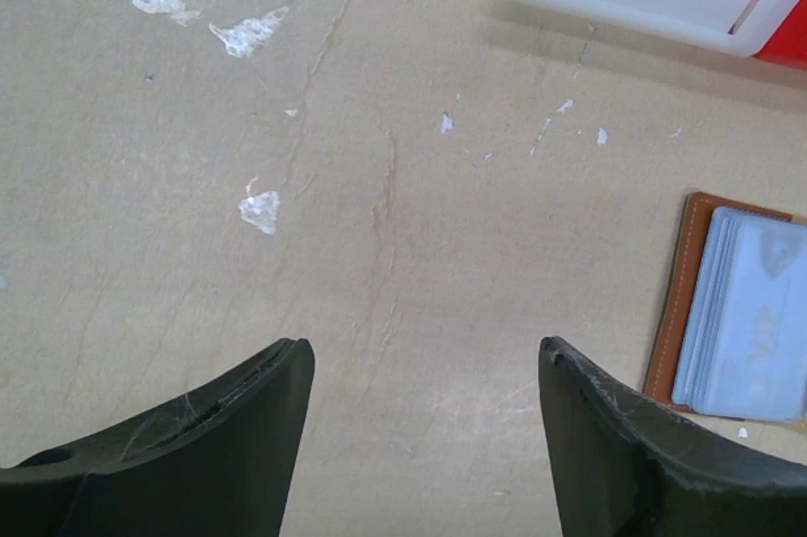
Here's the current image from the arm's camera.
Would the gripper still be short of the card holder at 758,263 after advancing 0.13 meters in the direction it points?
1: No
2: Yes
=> 1
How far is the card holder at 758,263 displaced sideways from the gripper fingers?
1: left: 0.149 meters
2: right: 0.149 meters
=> 2
